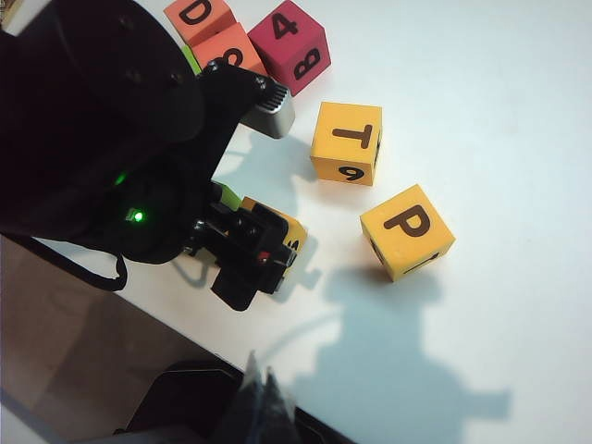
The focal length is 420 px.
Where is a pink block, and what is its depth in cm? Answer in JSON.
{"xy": [289, 41], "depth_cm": 37.0}
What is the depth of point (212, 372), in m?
1.008
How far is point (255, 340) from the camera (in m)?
0.355
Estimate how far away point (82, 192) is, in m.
0.157
